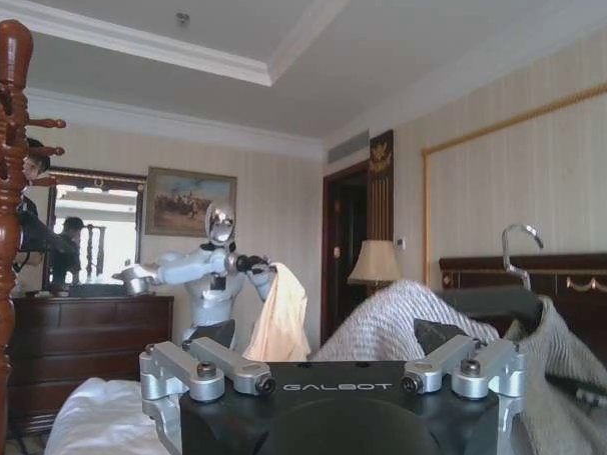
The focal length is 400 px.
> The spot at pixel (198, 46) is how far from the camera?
Approximately 275.9 cm.
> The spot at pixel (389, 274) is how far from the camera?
Approximately 282.3 cm.
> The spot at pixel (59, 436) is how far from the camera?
Approximately 112.3 cm.
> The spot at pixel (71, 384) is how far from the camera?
Approximately 273.4 cm.
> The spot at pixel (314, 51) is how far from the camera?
Approximately 258.4 cm.
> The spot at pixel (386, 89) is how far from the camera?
Approximately 311.0 cm.
